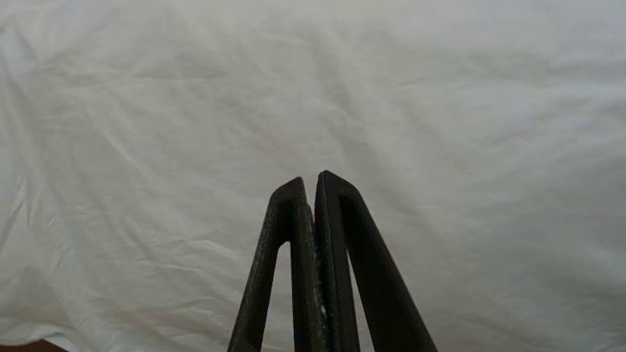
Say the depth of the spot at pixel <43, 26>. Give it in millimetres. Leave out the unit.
518
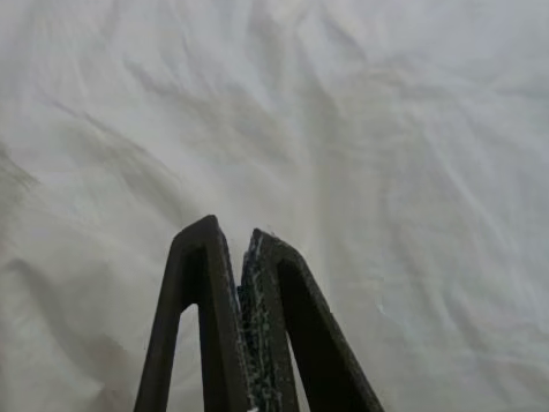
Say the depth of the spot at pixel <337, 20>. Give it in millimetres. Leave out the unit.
542
